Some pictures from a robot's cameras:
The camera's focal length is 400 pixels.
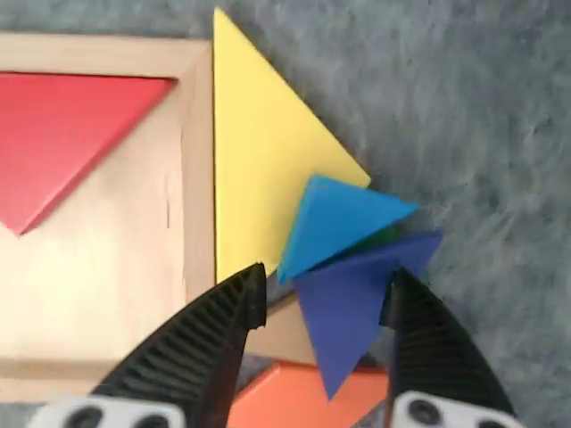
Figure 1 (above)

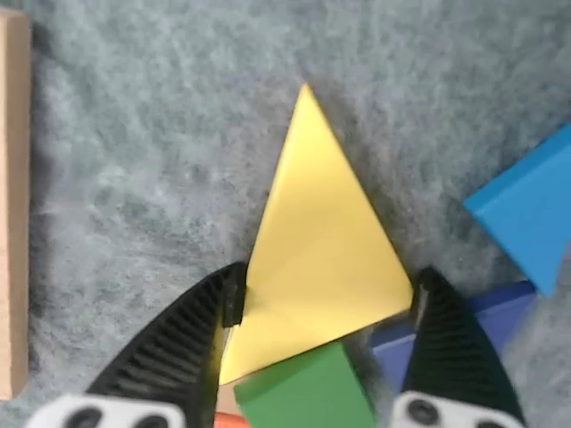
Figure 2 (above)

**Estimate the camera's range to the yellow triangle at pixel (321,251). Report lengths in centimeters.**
about 10.5 cm

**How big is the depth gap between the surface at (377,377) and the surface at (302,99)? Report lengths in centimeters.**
about 4.7 cm

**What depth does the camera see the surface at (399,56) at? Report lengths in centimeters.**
about 8.9 cm

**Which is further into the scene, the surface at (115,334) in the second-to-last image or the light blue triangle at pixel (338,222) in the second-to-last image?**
the surface at (115,334) in the second-to-last image

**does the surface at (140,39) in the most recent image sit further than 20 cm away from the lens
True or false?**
false

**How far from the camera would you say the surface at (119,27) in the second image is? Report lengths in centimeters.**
about 8.9 cm

